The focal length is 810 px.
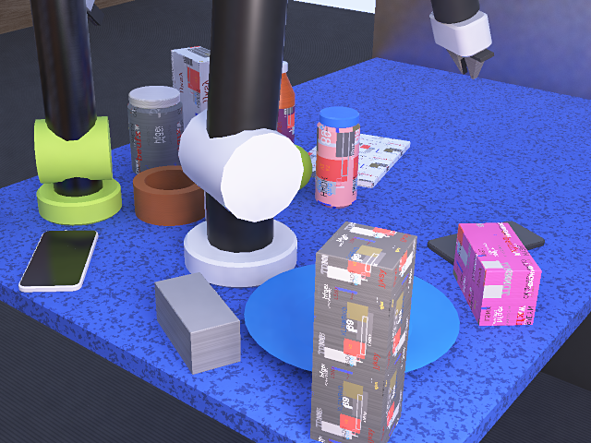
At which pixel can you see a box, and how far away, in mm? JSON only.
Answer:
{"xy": [360, 333], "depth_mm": 676}

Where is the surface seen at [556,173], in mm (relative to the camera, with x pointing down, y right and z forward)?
(-80, 430, 1344)

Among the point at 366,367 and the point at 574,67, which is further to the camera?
the point at 574,67

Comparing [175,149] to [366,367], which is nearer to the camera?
[366,367]

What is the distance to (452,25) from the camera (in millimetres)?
1058

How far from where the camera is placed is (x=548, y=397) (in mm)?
1934

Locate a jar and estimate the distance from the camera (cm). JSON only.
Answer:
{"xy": [154, 126], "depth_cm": 124.6}

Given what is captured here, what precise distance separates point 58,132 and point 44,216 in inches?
4.96

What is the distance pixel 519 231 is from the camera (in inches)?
44.34

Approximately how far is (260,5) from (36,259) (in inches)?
16.99

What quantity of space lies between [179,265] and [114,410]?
94.5 centimetres

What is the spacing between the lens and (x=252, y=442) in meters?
1.774

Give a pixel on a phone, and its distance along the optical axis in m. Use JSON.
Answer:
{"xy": [59, 261], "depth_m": 1.026}

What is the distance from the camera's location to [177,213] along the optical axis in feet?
3.725

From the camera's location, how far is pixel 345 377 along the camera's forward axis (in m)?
0.700

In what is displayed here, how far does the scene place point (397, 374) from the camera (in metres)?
0.727

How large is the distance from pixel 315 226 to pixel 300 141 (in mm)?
347

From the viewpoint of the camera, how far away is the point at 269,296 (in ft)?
3.112

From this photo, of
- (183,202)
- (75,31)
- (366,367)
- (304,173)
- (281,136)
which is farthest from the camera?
(304,173)

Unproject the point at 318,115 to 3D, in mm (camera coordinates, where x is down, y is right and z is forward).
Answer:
(-207, 44, 1594)
